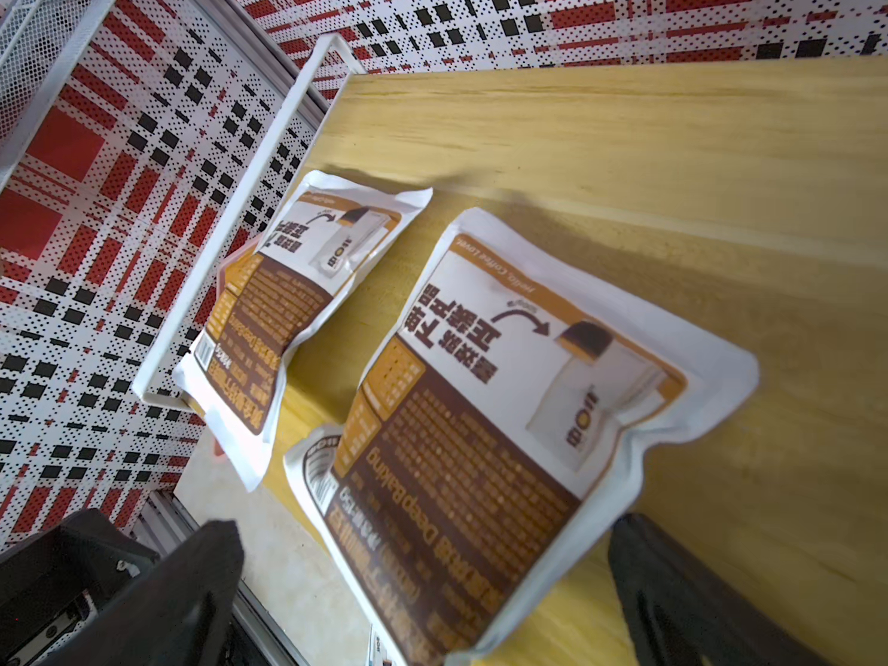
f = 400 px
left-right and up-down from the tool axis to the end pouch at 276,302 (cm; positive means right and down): -5.7, -2.3
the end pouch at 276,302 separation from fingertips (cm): 10.2
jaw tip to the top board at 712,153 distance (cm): 13.4
